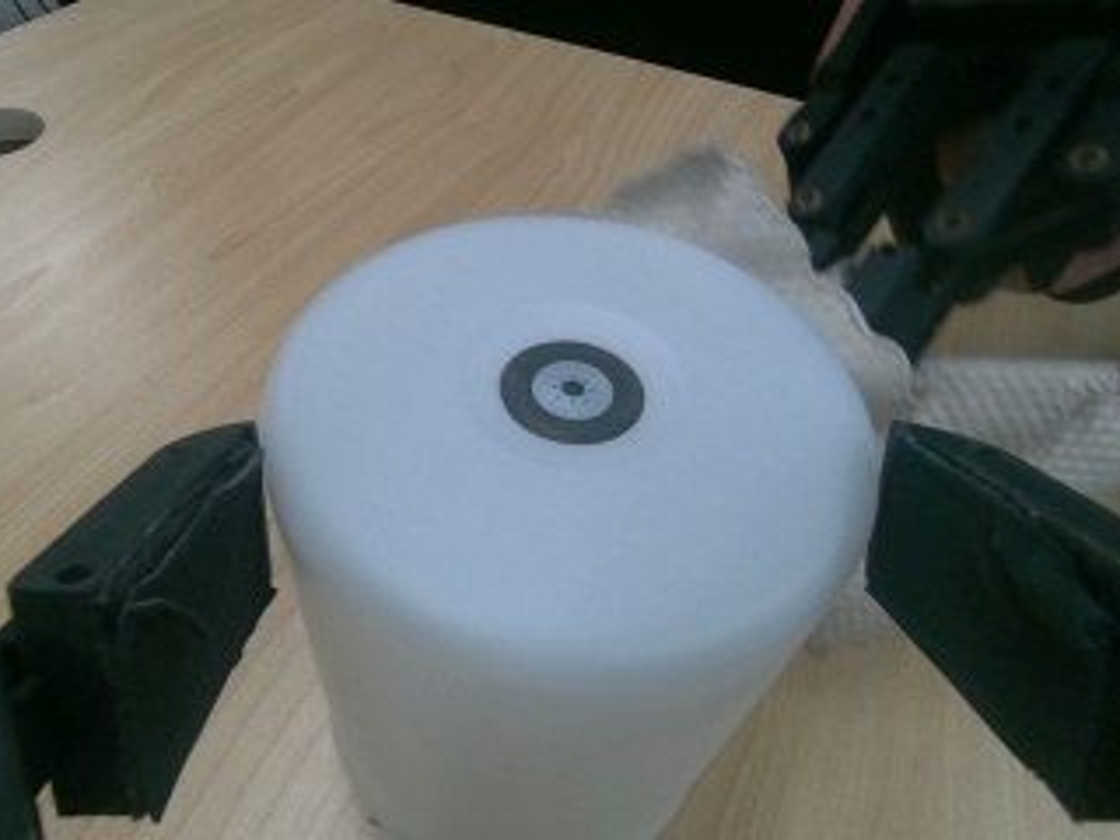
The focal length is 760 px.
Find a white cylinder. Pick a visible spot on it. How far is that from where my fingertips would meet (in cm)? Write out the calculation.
Where the fingertips would meet: at (555, 463), depth ≈ 11.2 cm
White cylinder: at (565, 432), depth ≈ 8.2 cm
Ahead = object depth − fingertip depth = 8.2 − 11.2 = -3.0 cm
Right of the fingertips ≈ -0.2 cm
Down from the fingertips ≈ -0.5 cm
Total distance = √(ahead² + right² + down²) = √((-3.0)² + (-0.2)² + (-0.5)²) = 3.0 cm
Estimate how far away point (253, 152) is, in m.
0.36
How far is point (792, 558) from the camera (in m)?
0.07
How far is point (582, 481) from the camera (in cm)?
7.8
